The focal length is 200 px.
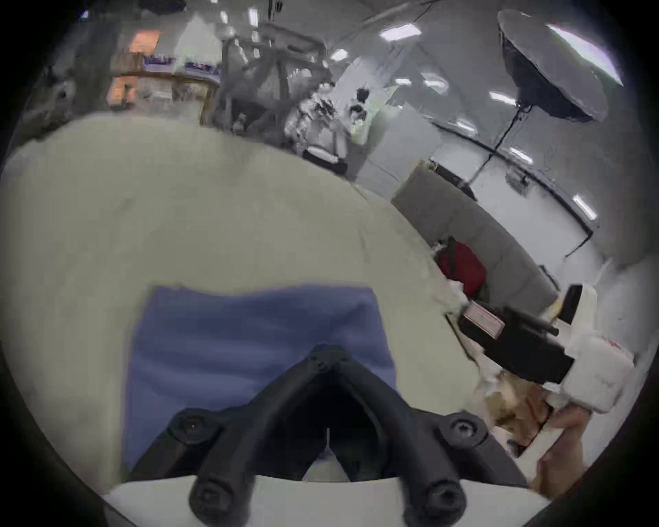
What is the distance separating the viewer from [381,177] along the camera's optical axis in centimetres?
308.9

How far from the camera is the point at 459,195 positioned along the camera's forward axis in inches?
33.94

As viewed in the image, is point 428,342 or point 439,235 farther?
point 439,235

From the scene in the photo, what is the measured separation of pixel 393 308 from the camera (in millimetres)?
362

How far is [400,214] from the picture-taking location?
1111mm

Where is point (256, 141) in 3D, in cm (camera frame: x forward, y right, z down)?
(72.4, -32.8, -54.9)

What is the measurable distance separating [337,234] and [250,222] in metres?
0.208

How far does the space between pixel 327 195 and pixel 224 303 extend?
1.760ft

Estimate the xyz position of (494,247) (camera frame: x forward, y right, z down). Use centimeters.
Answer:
(68.3, 75.1, -7.4)

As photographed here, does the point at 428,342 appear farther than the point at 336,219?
No

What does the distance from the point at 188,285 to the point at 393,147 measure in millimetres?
3407

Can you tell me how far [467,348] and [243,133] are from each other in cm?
120.2

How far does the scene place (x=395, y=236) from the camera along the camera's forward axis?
713mm

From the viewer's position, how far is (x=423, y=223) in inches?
40.76

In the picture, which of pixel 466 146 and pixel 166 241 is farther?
pixel 466 146

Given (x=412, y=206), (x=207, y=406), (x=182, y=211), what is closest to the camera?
(x=207, y=406)

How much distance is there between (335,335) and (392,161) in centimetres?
341.5

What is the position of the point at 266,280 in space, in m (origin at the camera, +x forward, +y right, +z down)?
(0.241, -0.081, 0.021)

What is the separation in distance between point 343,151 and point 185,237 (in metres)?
3.101

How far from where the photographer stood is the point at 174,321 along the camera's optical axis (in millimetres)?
134

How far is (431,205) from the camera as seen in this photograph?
3.274 ft

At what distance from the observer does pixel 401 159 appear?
287.0 cm

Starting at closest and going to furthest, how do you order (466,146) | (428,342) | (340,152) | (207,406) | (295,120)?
(207,406) → (428,342) → (295,120) → (340,152) → (466,146)
